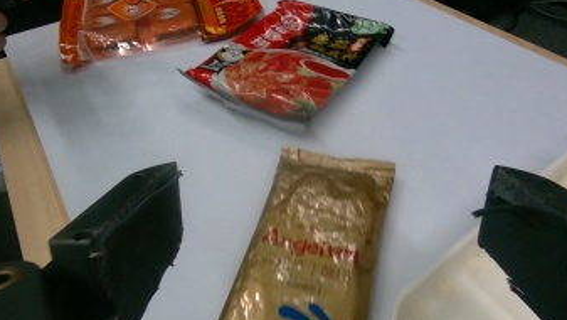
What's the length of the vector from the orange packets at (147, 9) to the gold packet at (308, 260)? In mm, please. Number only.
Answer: 424
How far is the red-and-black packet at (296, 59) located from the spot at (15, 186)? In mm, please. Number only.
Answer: 291
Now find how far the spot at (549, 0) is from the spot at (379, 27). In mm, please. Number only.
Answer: 1849
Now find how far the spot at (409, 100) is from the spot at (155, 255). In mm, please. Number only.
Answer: 344
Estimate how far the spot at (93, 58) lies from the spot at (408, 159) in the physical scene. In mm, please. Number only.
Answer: 389
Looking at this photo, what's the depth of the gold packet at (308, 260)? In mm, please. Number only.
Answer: 238
